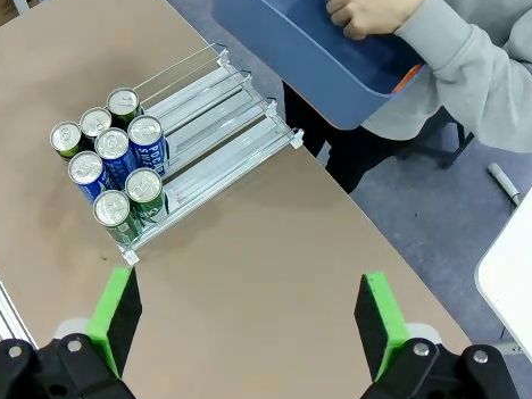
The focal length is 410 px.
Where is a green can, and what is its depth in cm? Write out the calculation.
Position in the image: (144, 189)
Opposite edges: (131, 199), (163, 191)
Apparent size = √((163 - 131)² + (199 - 191)²) = 33 px
True size ≈ 4.6 cm
Distance = focal length × true size / apparent size = 410 × 4.6 / 33 = 57.2 cm
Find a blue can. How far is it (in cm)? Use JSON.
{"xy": [114, 150], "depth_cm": 57.4}
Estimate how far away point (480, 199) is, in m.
1.782
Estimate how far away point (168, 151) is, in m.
0.680
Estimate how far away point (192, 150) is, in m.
0.733
